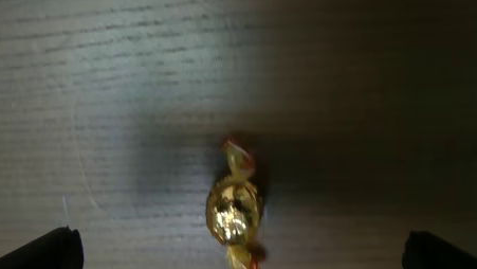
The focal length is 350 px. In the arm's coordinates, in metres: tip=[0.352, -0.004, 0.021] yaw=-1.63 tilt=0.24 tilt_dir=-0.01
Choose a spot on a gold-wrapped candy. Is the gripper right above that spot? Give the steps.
Gold-wrapped candy: at (235, 201)
Where the gripper would land: (249, 195)
Offset right in the picture ≈ -0.005 m
Offset up in the picture ≈ -0.002 m
Picture right, in the arm's axes = (cos(yaw), sin(yaw)) = (cos(-1.63), sin(-1.63)) = (-0.059, -0.998)
Picture up, in the arm's axes = (-sin(yaw), cos(yaw)) = (0.998, -0.059)
Move = offset right × picture right + offset up × picture up = -0.005 × (-0.059, -0.998) + (-0.002) × (0.998, -0.059) = (-0.002, 0.005) m
New position = tip + move = (0.352, -0.004) + (-0.002, 0.005) = (0.350, 0.001) m
Distance to move = √((-0.002)² + 0.005²) = 0.005 m
Lined up (within 0.02 m)? 0.005 < 0.02, so yes
